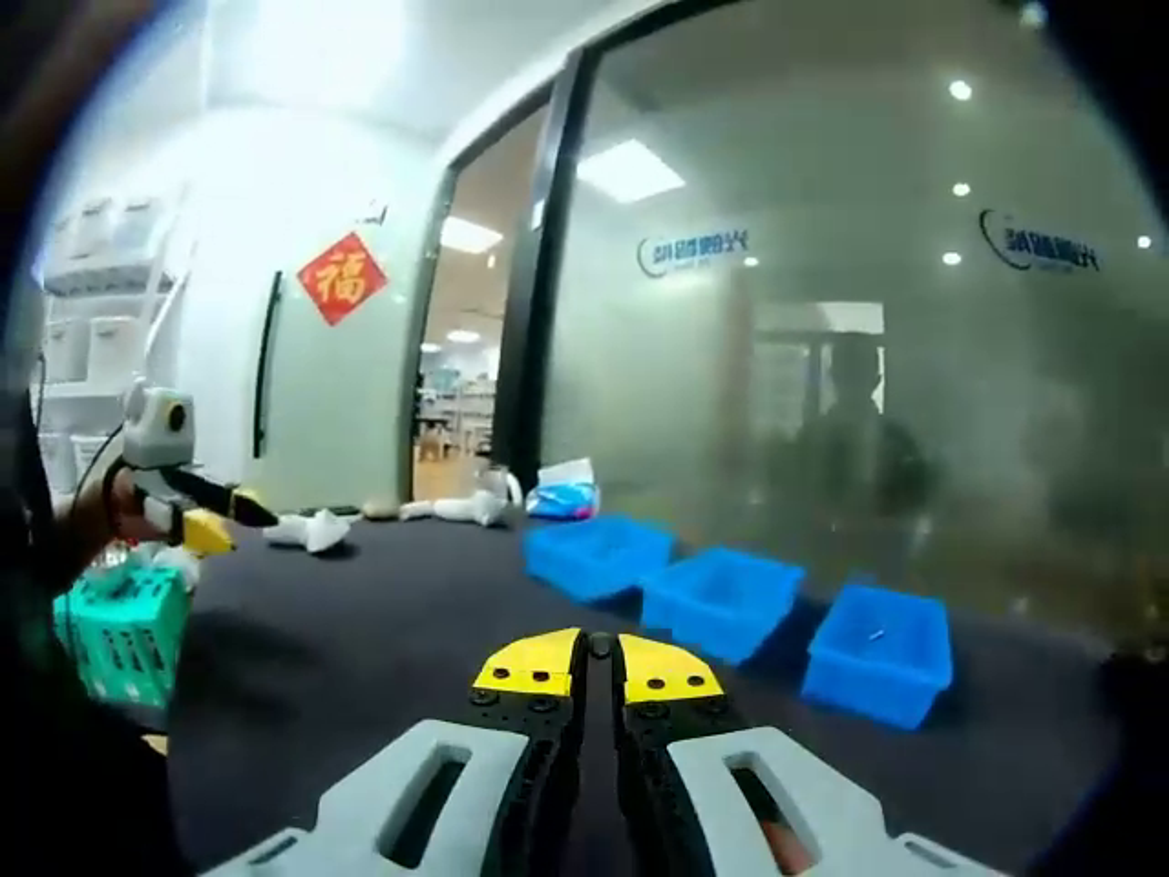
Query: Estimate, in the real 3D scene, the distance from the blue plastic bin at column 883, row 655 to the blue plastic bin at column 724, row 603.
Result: About 20.0 cm
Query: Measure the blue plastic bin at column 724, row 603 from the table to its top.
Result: About 5.2 cm
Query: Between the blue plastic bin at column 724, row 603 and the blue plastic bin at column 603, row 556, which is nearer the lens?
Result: The blue plastic bin at column 724, row 603
